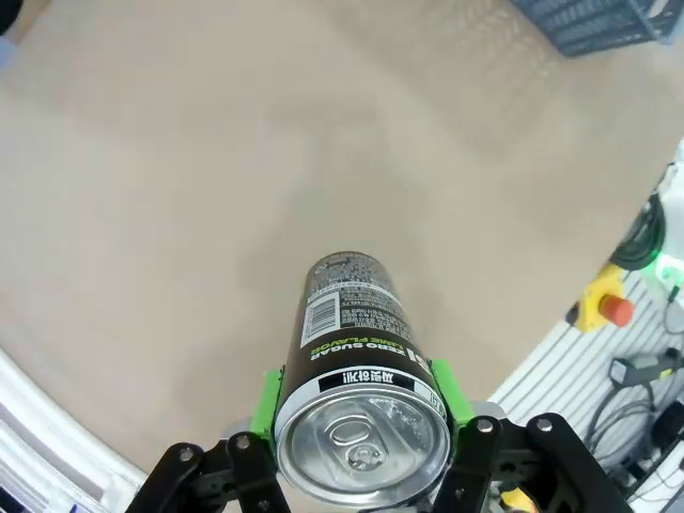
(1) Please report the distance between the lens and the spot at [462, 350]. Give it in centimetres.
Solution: 34 cm
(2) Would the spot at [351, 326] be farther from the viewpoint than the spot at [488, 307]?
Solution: No
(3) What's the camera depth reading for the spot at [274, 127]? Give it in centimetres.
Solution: 28 cm
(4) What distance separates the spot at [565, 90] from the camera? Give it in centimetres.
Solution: 30 cm
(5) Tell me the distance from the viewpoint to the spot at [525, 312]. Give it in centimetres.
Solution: 34 cm
